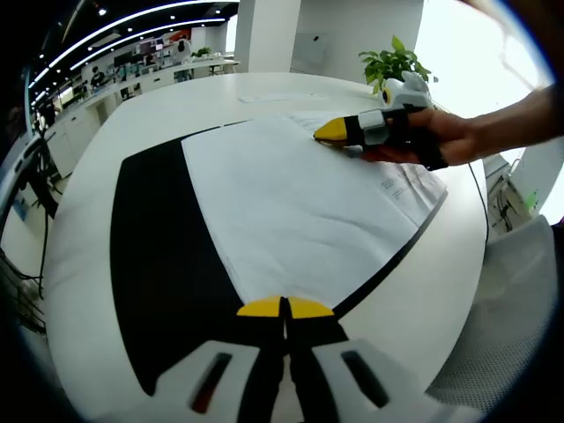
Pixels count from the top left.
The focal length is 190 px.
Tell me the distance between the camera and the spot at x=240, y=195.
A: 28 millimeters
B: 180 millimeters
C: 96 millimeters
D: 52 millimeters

B

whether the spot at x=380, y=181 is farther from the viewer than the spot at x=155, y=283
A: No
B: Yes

B

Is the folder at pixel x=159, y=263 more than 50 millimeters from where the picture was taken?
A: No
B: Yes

B

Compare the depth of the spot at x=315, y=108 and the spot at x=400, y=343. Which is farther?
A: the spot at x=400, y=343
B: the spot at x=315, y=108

B

